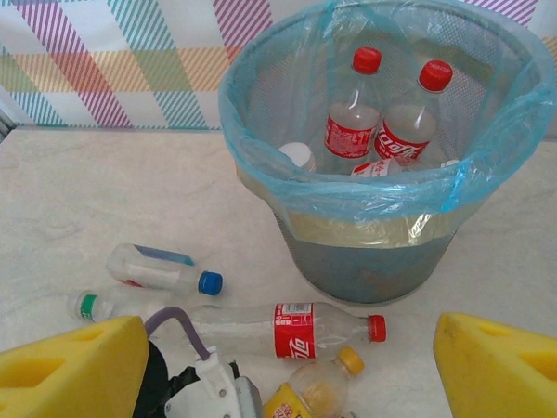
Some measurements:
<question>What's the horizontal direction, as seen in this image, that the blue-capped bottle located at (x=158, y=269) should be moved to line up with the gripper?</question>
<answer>right</answer>
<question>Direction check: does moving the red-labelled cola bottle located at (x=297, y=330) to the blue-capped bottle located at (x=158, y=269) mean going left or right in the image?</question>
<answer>left</answer>
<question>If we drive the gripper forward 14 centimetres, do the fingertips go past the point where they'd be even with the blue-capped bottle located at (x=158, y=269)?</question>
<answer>Nope.</answer>
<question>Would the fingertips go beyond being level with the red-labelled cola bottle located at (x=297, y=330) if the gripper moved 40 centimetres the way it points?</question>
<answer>Yep.</answer>
